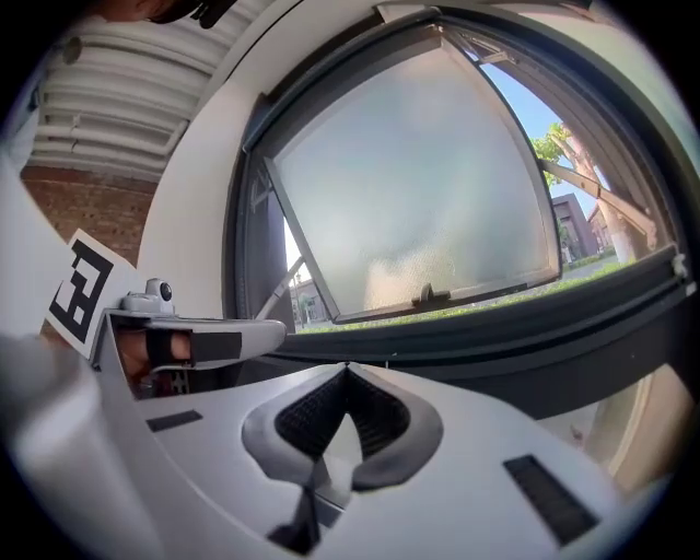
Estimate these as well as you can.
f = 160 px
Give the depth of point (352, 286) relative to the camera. 60.8 centimeters
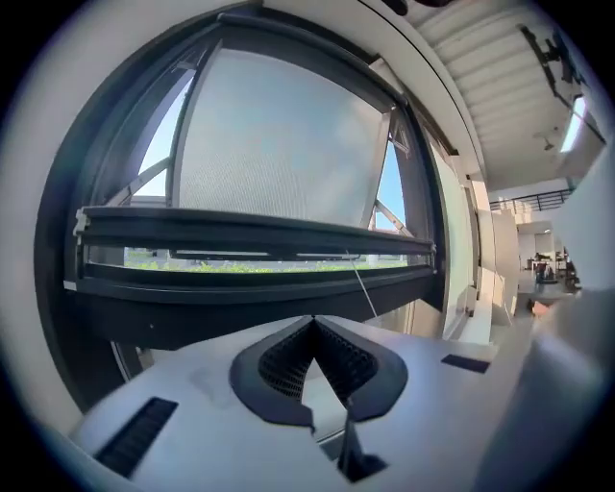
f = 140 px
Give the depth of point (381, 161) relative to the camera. 57.9 centimeters
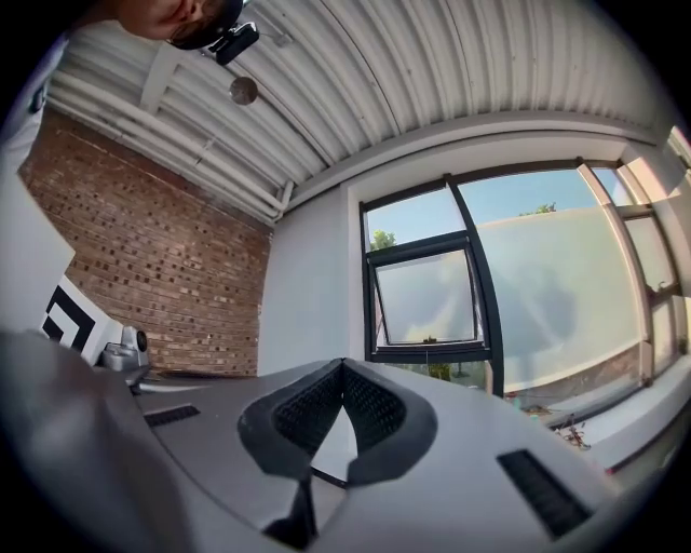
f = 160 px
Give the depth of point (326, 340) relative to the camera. 113.4 centimeters
